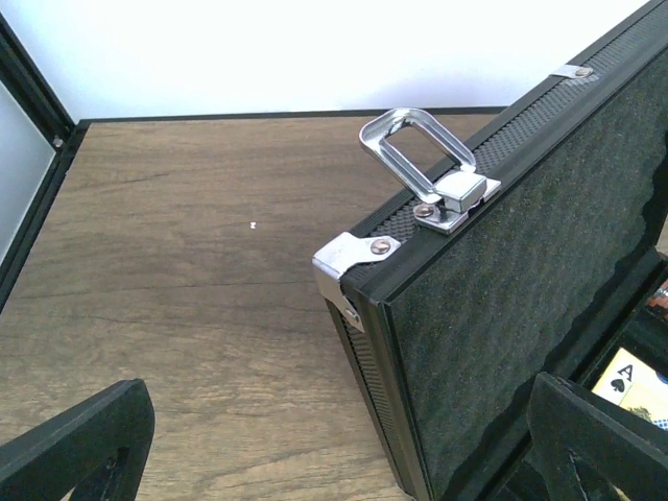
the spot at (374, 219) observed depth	13.2 cm
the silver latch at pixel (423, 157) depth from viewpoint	45.2 cm
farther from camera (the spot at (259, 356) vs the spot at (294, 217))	the spot at (294, 217)
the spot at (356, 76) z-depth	49.4 cm
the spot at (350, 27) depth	44.4 cm
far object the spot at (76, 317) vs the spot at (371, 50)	the spot at (371, 50)
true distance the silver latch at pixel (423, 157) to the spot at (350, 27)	16.2 cm
